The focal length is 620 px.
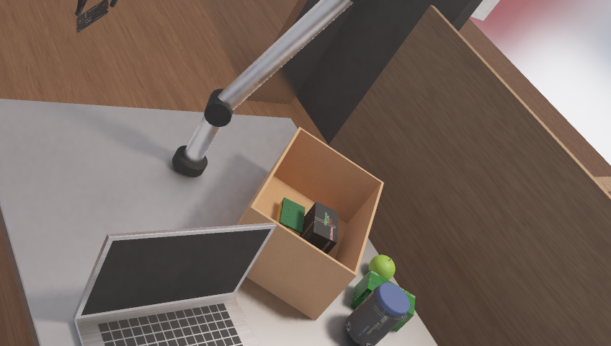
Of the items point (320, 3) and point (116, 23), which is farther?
point (116, 23)

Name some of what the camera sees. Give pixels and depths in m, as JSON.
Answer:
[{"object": "box", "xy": [320, 227], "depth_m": 1.488}, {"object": "jar", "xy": [377, 314], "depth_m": 1.335}]

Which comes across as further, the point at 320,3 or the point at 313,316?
the point at 313,316

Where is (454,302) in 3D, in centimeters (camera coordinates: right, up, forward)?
(42.9, -37.3, 180.1)

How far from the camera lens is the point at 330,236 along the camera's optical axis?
148.1 cm

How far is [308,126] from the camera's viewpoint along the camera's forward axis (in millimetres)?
3235

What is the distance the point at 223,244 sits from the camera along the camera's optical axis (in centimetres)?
115.0

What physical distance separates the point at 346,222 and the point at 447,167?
0.359 metres

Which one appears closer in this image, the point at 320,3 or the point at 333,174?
the point at 320,3

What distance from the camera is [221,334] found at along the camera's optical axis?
3.969 ft

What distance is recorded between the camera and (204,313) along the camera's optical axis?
122.5cm

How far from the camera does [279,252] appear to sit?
130.9cm

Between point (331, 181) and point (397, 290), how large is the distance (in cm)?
37.6

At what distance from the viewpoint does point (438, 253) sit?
6.039 ft

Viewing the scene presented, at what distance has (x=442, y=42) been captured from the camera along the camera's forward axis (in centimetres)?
182.5

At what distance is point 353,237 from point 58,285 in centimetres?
68.3

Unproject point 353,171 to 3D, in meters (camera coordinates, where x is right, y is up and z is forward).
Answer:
(0.123, 0.005, 1.602)

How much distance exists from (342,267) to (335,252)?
11.54 inches
